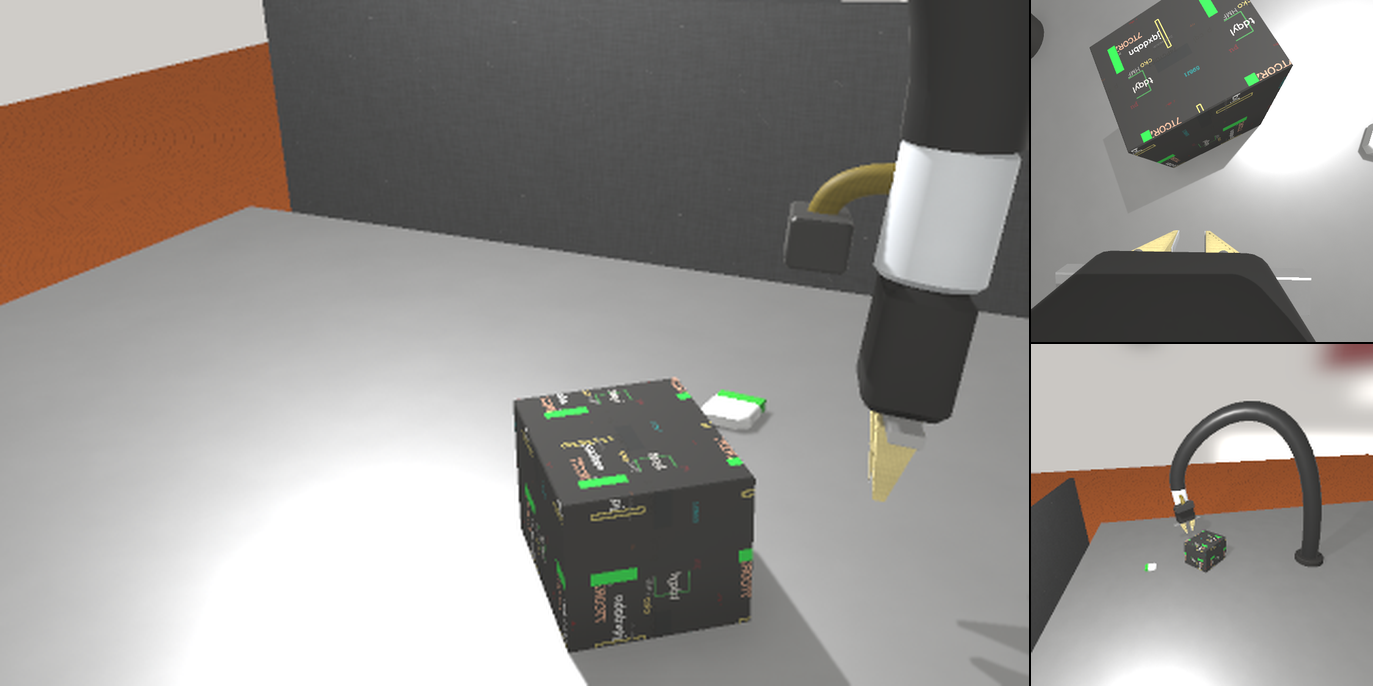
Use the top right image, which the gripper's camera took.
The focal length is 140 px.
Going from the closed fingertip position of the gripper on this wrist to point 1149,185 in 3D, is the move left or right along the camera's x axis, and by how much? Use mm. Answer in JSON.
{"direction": "left", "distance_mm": 57}

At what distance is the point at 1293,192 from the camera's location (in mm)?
146

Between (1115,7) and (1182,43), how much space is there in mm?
236

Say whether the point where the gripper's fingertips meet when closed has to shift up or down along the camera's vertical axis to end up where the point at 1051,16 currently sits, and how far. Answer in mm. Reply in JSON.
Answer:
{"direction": "up", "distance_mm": 306}

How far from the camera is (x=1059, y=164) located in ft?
0.665

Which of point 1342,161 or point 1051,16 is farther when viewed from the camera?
point 1051,16

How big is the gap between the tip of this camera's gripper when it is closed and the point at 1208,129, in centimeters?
8.0

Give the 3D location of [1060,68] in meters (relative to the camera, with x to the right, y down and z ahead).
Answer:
(-0.221, -0.160, 0.222)

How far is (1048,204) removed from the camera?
0.653 feet

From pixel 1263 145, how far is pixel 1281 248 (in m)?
0.108

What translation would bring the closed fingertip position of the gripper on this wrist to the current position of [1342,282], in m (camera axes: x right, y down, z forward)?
(0.137, 0.058, 0.028)

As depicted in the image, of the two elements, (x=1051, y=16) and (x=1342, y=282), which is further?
(x=1051, y=16)

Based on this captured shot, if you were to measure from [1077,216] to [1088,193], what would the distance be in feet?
0.109

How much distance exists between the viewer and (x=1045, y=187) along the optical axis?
0.667 ft

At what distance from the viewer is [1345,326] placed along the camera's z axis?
0.420ft

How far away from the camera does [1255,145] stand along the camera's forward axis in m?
0.158

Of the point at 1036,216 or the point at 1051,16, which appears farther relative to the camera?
the point at 1051,16

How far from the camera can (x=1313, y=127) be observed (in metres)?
0.150

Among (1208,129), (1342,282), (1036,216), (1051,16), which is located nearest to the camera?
(1208,129)

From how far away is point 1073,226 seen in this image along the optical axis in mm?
188

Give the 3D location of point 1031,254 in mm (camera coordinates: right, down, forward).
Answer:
(-234, 116, 195)

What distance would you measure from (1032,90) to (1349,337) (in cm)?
50.0

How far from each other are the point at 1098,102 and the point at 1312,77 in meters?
0.273

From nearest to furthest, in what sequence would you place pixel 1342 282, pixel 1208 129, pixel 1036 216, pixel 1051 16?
pixel 1208 129 → pixel 1342 282 → pixel 1036 216 → pixel 1051 16

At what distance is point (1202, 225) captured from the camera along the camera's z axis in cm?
15.9

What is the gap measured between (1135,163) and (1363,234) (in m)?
0.252

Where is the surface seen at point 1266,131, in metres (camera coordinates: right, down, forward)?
(0.071, -0.045, 0.158)
